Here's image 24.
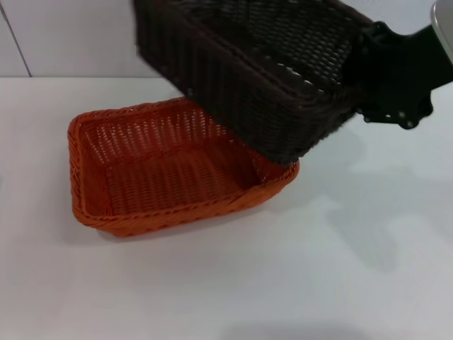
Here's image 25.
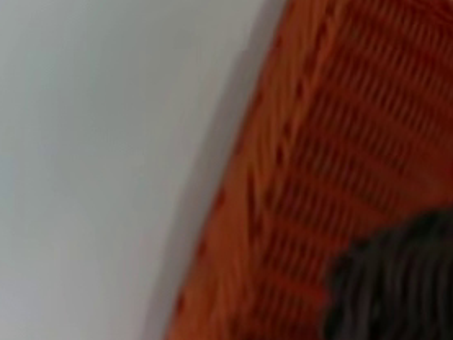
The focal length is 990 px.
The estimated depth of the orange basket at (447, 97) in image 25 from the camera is 51.6 cm.
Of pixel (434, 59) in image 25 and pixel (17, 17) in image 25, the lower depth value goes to pixel (17, 17) in image 25.
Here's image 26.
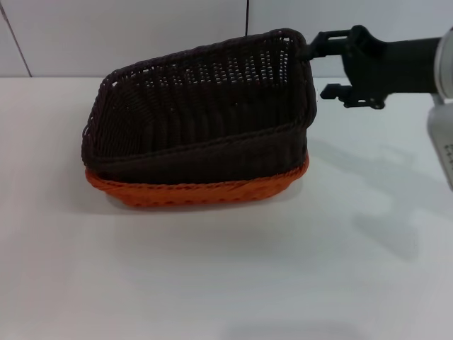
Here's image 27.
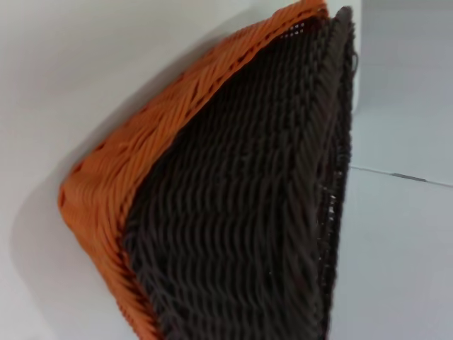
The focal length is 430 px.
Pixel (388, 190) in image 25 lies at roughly 48.8 cm from the camera.
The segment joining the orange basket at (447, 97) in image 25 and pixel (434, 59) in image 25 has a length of 2.1 cm.
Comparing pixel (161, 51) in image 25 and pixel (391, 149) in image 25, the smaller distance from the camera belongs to pixel (161, 51) in image 25.
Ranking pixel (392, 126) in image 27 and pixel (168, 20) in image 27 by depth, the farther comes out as pixel (392, 126) in image 27.
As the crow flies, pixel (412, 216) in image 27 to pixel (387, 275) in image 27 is 11.6 cm.
